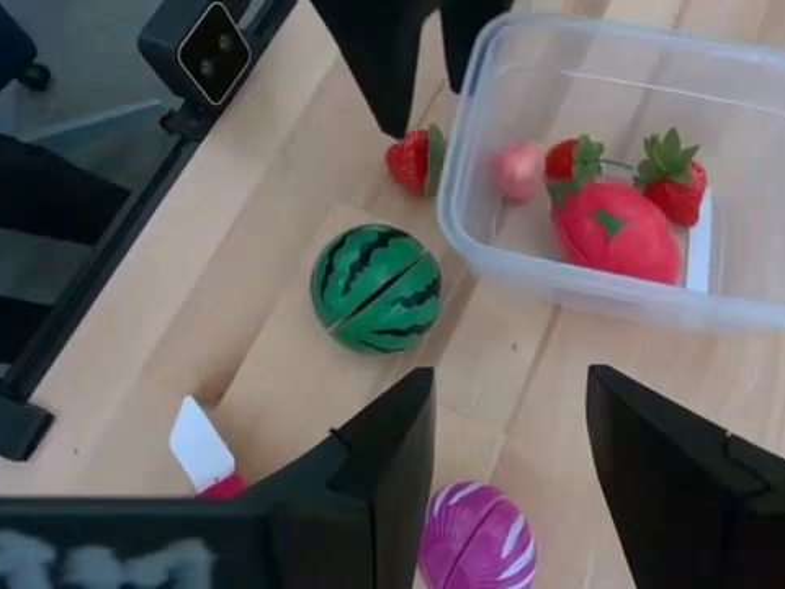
Q: If the picture loses rows of pixels from its bottom, does the small strawberry at pixel <672, 177> outlast the green striped ball at pixel <375, 277>?
A: yes
Q: Suppose wrapping paper unrolled sideways across the frame reached the small strawberry at pixel <672, 177> first and the green striped ball at pixel <375, 277> second. Which edge, left or right, did it start at?
A: right
Q: If you stood in front of the camera looking at it, would the small strawberry at pixel <672, 177> be on your left?
A: yes
